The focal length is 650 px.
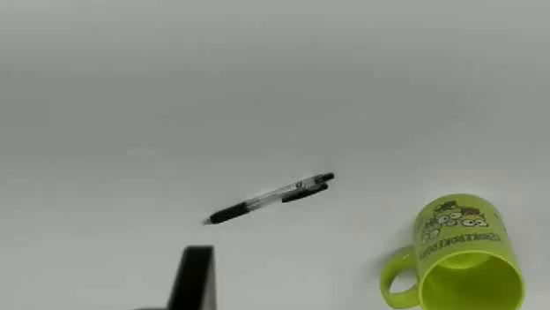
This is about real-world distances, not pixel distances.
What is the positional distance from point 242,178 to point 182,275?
18.79 inches

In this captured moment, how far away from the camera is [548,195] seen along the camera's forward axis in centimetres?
58.7

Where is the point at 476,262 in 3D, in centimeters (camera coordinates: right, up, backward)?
(18.7, -10.0, -59.6)

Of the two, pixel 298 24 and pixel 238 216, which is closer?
pixel 298 24

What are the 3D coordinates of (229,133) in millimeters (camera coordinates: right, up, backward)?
(-42, 19, -597)

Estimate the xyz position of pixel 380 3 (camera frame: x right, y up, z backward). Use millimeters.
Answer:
(84, 120, -527)

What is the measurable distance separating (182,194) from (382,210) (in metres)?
0.19

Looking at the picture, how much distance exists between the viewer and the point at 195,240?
2.151 ft

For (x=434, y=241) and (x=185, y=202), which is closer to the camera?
(x=434, y=241)

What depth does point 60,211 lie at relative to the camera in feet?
2.16

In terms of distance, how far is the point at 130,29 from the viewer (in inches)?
22.12

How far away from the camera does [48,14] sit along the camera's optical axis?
56.5 cm

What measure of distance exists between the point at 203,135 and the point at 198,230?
0.347 ft

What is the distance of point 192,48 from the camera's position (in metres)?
0.56

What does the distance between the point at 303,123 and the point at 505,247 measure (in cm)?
20.2

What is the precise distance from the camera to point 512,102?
0.55m

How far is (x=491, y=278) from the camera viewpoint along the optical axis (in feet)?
1.88

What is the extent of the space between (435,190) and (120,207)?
309mm

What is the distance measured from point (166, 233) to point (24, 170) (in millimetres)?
153

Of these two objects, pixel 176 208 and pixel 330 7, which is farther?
pixel 176 208

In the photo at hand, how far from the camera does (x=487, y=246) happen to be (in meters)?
0.51
